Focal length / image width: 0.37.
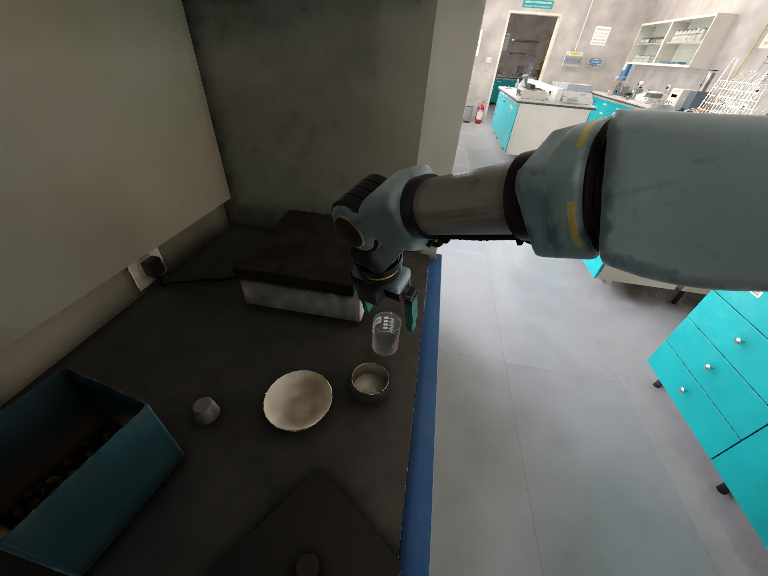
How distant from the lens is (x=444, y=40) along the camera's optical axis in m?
0.612

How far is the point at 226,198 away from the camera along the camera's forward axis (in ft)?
2.855

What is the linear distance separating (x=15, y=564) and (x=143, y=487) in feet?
0.425

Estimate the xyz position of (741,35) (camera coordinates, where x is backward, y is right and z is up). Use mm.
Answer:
(-4160, 4831, 3412)

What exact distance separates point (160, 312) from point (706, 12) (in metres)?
8.150

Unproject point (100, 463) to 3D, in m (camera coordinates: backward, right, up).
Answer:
(-0.319, -0.294, -0.182)

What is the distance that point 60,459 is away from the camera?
0.409 metres

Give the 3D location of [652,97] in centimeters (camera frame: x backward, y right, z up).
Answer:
(-519.6, 453.3, 321.6)

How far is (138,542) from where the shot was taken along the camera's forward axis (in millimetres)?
359

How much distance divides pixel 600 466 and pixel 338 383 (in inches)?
53.80

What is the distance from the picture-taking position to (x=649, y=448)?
1.365 meters

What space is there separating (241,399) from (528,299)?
206.7cm

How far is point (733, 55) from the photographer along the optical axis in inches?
166.57

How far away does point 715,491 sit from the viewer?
124.2cm

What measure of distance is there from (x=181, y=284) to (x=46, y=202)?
296 millimetres

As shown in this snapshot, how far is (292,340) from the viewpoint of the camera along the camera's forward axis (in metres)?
0.615

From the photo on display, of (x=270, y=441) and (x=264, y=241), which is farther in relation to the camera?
(x=264, y=241)

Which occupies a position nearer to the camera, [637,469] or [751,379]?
[751,379]

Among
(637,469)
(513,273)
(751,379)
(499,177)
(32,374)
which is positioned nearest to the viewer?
(499,177)

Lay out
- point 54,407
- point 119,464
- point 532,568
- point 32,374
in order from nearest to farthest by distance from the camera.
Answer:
point 119,464 → point 54,407 → point 32,374 → point 532,568

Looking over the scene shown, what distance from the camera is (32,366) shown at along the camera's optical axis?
19.99 inches

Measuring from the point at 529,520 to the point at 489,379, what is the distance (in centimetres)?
60.6

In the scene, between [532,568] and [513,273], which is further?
[513,273]
